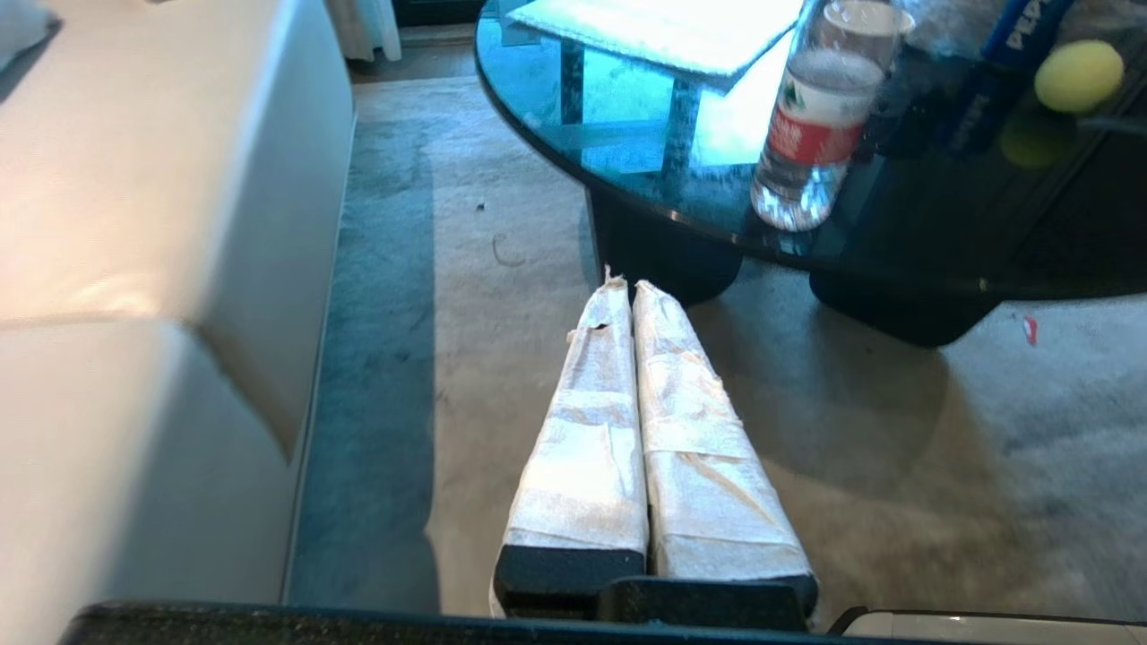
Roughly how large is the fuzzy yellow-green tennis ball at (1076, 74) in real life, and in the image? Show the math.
Physical size ≈ 6.8 cm
Endpoints: (1058, 49), (1098, 103)
Apparent size = √((1098 − 1058)² + (103 − 49)²) = 67 px
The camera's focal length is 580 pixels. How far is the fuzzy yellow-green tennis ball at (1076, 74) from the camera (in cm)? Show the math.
Distance = focal length × physical size / apparent size = 580 × 6.8 / 67 = 58.9 cm
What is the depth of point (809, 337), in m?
0.968
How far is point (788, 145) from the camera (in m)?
0.420
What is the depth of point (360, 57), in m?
1.539
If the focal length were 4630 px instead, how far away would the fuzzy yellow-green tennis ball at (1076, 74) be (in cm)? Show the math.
Distance = focal length × physical size / apparent size = 4630 × 6.8 / 67 = 469.9 cm
